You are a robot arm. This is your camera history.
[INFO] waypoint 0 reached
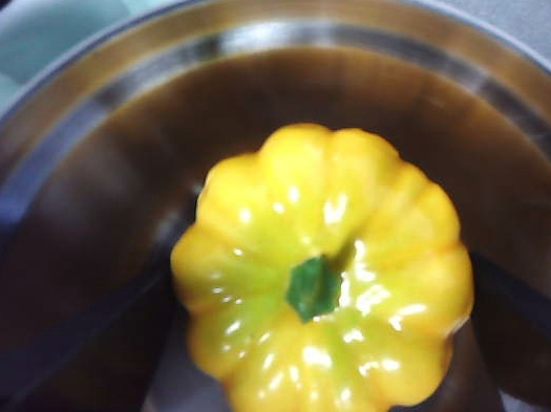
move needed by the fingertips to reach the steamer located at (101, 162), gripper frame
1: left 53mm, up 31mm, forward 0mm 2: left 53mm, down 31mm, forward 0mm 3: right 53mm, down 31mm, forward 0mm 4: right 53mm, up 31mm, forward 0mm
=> 1
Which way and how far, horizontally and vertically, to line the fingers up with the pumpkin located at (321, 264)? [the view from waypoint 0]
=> Left 1mm, up 17mm.
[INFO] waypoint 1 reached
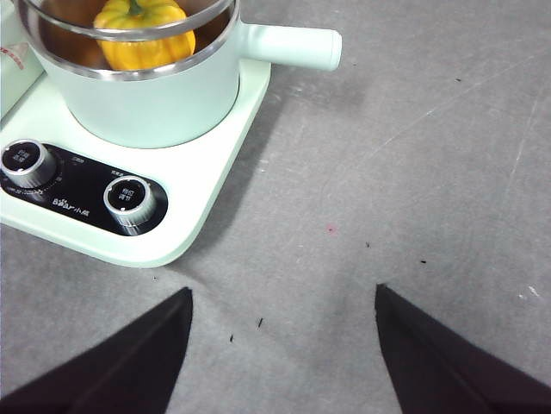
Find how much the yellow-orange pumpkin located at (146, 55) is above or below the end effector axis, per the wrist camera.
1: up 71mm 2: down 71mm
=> 1
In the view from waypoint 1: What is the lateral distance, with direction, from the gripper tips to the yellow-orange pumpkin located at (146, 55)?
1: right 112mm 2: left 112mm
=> 2
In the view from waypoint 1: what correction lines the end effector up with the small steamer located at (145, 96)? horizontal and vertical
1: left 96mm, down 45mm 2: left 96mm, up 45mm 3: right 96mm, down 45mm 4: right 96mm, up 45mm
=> 2
